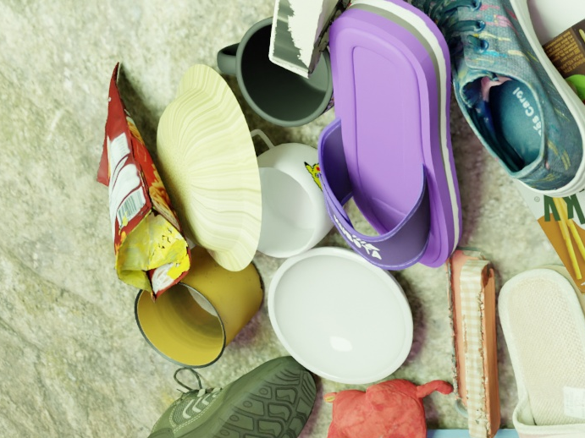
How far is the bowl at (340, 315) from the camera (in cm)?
76.0
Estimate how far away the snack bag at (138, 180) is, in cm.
72.0
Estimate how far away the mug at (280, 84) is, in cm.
62.8
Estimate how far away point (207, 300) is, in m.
0.742
